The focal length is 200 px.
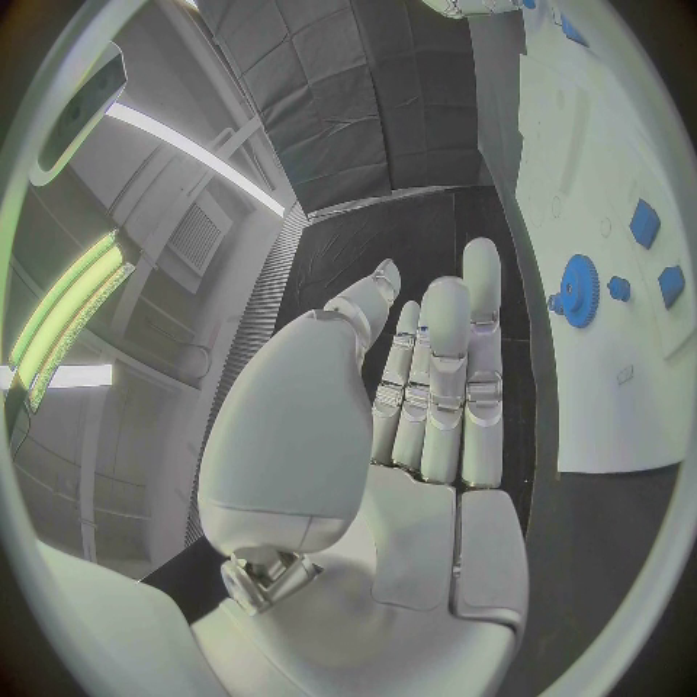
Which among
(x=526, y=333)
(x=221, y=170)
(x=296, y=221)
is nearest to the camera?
(x=526, y=333)

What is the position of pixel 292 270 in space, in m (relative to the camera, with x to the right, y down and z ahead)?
(-0.392, -0.417, 1.233)

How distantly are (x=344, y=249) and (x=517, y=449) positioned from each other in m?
1.126

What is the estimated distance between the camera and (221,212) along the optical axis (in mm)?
1526

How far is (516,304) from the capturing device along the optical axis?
0.641 meters

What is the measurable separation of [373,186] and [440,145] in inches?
18.04

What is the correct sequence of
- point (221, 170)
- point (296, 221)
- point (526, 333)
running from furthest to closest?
point (296, 221) → point (221, 170) → point (526, 333)

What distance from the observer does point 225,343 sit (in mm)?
1322

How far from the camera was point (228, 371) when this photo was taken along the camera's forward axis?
47.08 inches

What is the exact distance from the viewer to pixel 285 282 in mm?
1223

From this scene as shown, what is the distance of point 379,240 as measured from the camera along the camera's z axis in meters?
1.001

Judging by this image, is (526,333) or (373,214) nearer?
(526,333)

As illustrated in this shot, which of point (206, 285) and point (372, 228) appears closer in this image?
point (372, 228)

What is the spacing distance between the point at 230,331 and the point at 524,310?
5.905 ft

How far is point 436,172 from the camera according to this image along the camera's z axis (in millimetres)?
940

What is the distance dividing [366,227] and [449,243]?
48.7cm

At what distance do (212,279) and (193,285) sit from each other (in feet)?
0.600

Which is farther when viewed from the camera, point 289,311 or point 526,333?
point 289,311

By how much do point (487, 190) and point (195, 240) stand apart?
7.257ft

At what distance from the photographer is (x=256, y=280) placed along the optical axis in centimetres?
141.2

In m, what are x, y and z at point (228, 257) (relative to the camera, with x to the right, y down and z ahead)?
(-1.185, -0.708, 1.608)

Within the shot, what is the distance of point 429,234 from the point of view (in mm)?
882

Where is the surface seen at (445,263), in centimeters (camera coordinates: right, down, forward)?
(42.0, -31.1, 80.1)
